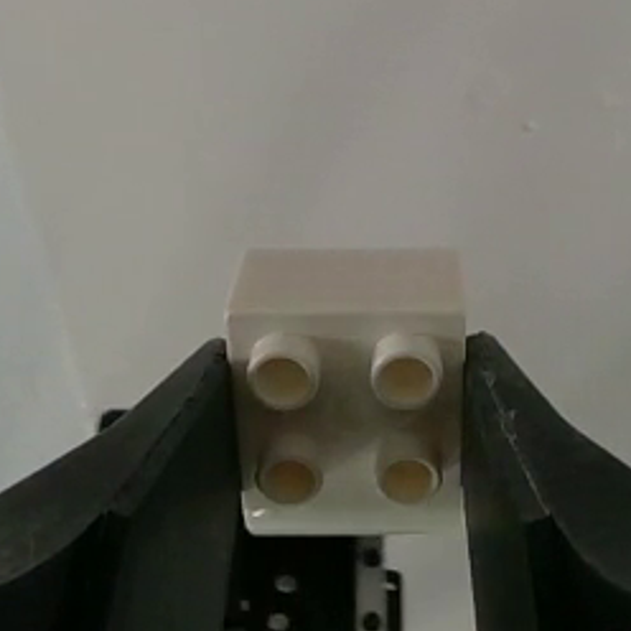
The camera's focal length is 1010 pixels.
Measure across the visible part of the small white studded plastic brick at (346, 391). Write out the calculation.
Physical span ≈ 4.0 cm
Edge pixels: (346, 250), (346, 533)
Span in the image = 533 − 250 = 283 px
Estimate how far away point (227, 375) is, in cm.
12.7
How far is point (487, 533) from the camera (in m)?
0.105
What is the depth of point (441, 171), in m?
0.776
